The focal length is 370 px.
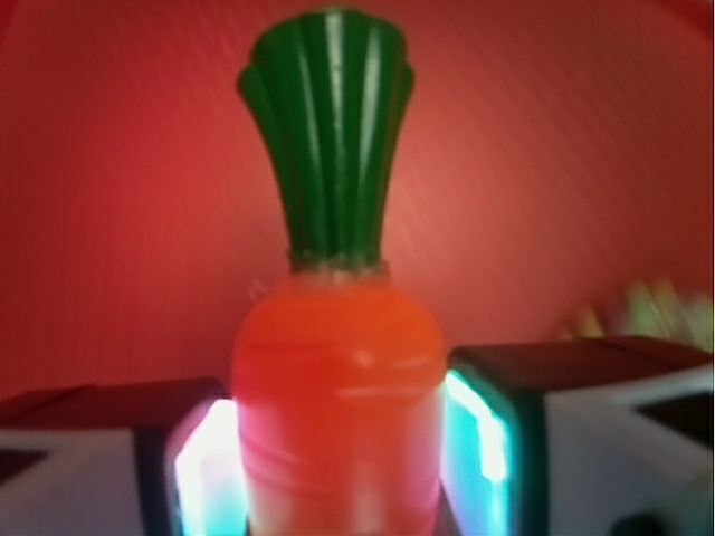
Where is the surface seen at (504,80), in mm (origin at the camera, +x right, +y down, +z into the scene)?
(63, -73, 135)

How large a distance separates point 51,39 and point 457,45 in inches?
6.17

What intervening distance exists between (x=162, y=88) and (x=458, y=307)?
137 millimetres

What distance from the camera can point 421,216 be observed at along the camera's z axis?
137 millimetres

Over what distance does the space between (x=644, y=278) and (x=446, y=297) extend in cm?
8.3

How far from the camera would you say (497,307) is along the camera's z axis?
0.14 meters

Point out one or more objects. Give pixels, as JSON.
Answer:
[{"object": "carrot", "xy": [336, 381]}]

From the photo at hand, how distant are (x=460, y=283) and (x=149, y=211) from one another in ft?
0.39

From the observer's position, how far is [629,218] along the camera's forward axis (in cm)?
13.9

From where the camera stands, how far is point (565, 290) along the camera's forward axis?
0.14 m

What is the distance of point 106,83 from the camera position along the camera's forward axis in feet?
0.43

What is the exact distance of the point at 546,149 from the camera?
5.38 inches

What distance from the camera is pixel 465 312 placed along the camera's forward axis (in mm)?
138

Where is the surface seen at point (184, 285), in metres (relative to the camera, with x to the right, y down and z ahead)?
(-0.057, 0.004, 0.135)

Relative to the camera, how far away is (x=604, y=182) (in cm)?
13.8
